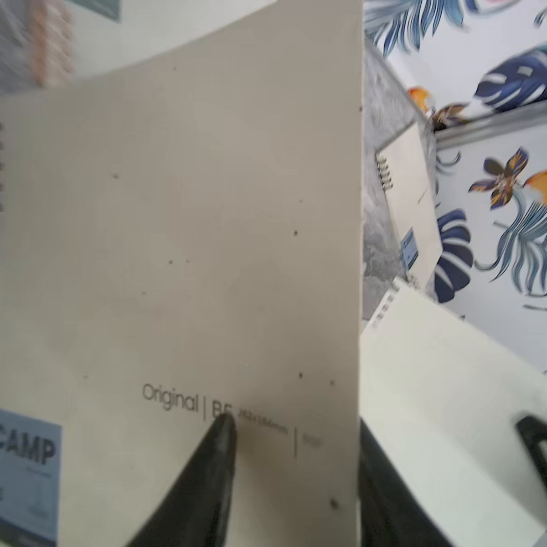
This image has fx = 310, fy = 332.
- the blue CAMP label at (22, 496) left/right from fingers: Left 12.6 cm.
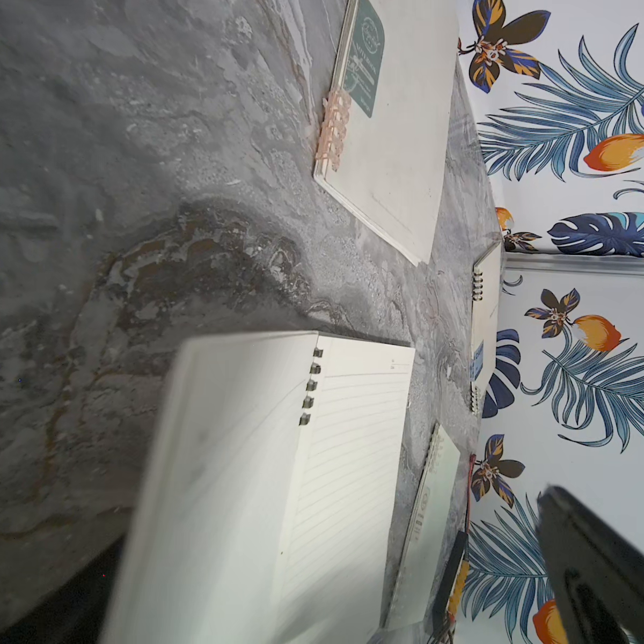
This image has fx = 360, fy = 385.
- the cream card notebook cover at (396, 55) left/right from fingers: Right 2.0 cm.
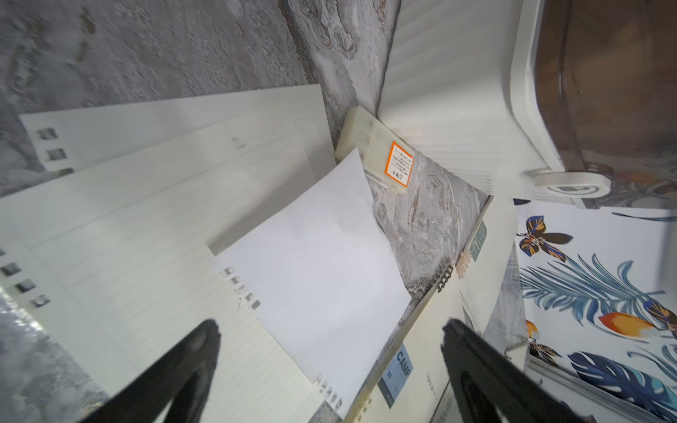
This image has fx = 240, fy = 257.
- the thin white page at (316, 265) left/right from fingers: Left 1.6 cm.
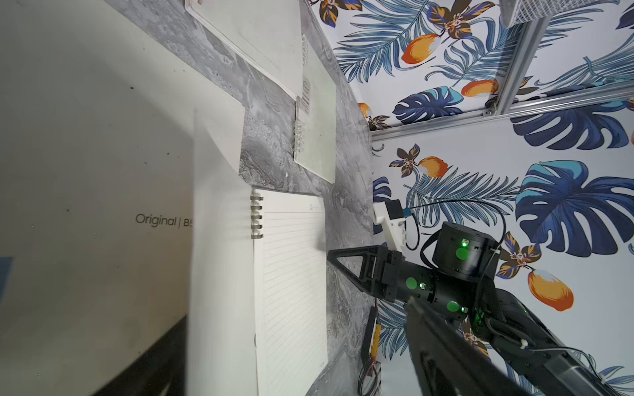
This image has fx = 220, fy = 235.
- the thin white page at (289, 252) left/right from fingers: Left 3.2 cm.
